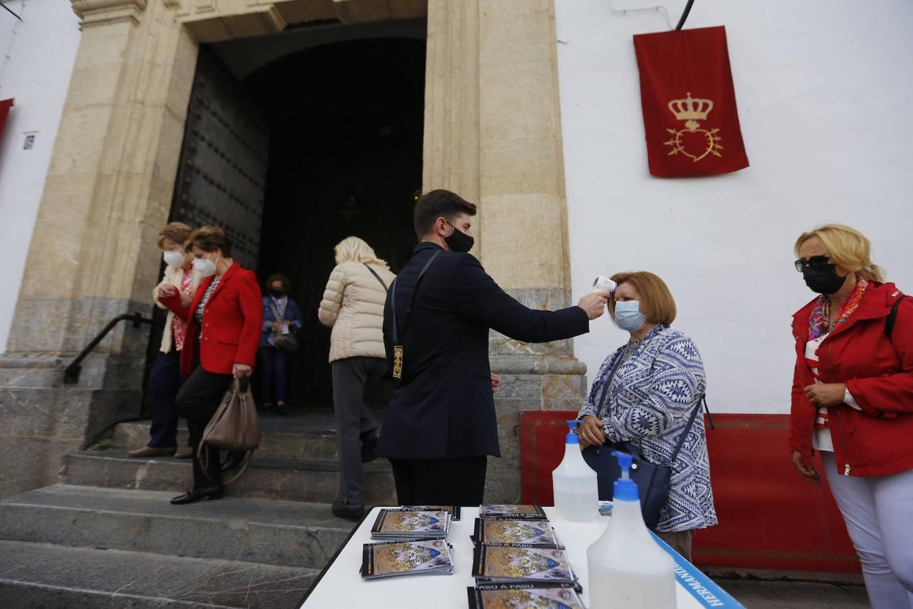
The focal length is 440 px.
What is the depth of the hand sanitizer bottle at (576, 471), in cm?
136.0
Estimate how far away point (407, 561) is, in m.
1.029
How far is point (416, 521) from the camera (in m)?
1.228
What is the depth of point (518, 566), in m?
0.991
